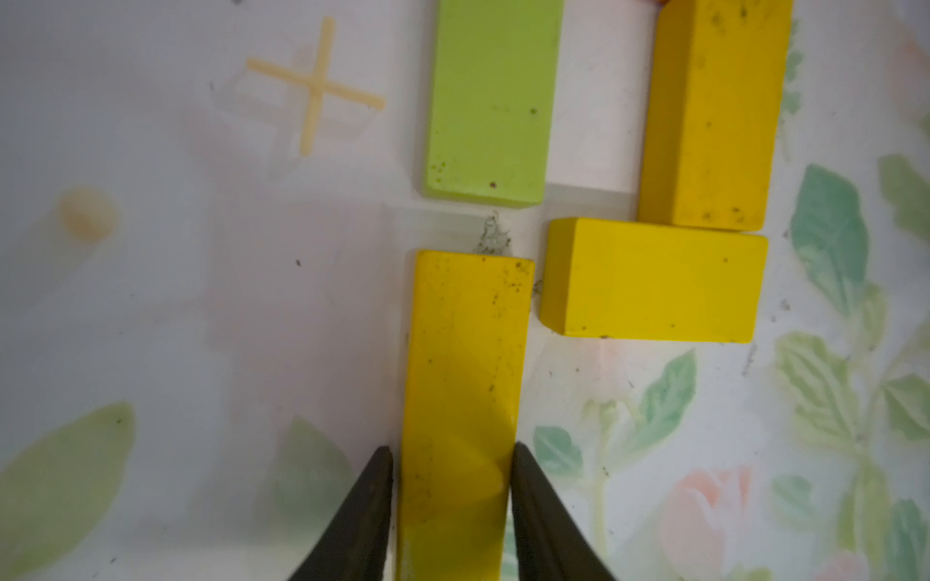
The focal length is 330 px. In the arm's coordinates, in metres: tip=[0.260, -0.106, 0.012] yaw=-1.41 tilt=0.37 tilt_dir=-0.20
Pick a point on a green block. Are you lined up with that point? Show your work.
Green block: at (490, 101)
Spot straight below the gripper: (455, 466)
Error right in the image ≈ 0.008 m
Error up in the image ≈ 0.092 m
Image right, in the arm's axes = (cos(yaw), sin(yaw)) = (cos(-1.41), sin(-1.41)) = (0.160, -0.987)
Image up, in the arm's axes = (-sin(yaw), cos(yaw)) = (0.987, 0.160)
Move = error right × image right + error up × image up = 0.008 × (0.160, -0.987) + 0.092 × (0.987, 0.160) = (0.092, 0.007) m
Target = tip + move = (0.260, -0.106) + (0.092, 0.007) = (0.352, -0.099) m
Length of the move = √(0.092² + 0.007²) = 0.092 m
Lined up (within 0.02 m)? 0.092 ≥ 0.02, so no
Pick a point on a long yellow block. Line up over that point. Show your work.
Long yellow block: at (465, 382)
Spot straight below the gripper: (455, 466)
Error right in the image ≈ 0.001 m
Error up in the image ≈ 0.027 m
Image right, in the arm's axes = (cos(yaw), sin(yaw)) = (cos(-1.41), sin(-1.41)) = (0.160, -0.987)
Image up, in the arm's axes = (-sin(yaw), cos(yaw)) = (0.987, 0.160)
Move = error right × image right + error up × image up = 0.001 × (0.160, -0.987) + 0.027 × (0.987, 0.160) = (0.027, 0.003) m
Target = tip + move = (0.260, -0.106) + (0.027, 0.003) = (0.287, -0.103) m
Length of the move = √(0.027² + 0.003²) = 0.027 m
Lined up before the move (within 0.02 m)? 0.027 ≥ 0.02, so no
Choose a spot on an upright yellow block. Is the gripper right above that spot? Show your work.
Upright yellow block: at (709, 111)
Spot straight below the gripper: (455, 466)
Error right in the image ≈ 0.068 m
Error up in the image ≈ 0.093 m
Image right, in the arm's axes = (cos(yaw), sin(yaw)) = (cos(-1.41), sin(-1.41)) = (0.160, -0.987)
Image up, in the arm's axes = (-sin(yaw), cos(yaw)) = (0.987, 0.160)
Move = error right × image right + error up × image up = 0.068 × (0.160, -0.987) + 0.093 × (0.987, 0.160) = (0.103, -0.052) m
Target = tip + move = (0.260, -0.106) + (0.103, -0.052) = (0.363, -0.158) m
Length of the move = √(0.103² + (-0.052)²) = 0.115 m
Lined up (within 0.02 m)? 0.115 ≥ 0.02, so no
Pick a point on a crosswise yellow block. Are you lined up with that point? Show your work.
Crosswise yellow block: at (655, 282)
Spot straight below the gripper: (455, 466)
Error right in the image ≈ 0.054 m
Error up in the image ≈ 0.050 m
Image right, in the arm's axes = (cos(yaw), sin(yaw)) = (cos(-1.41), sin(-1.41)) = (0.160, -0.987)
Image up, in the arm's axes = (-sin(yaw), cos(yaw)) = (0.987, 0.160)
Move = error right × image right + error up × image up = 0.054 × (0.160, -0.987) + 0.050 × (0.987, 0.160) = (0.058, -0.045) m
Target = tip + move = (0.260, -0.106) + (0.058, -0.045) = (0.318, -0.151) m
Length of the move = √(0.058² + (-0.045)²) = 0.073 m
Lined up (within 0.02 m)? 0.073 ≥ 0.02, so no
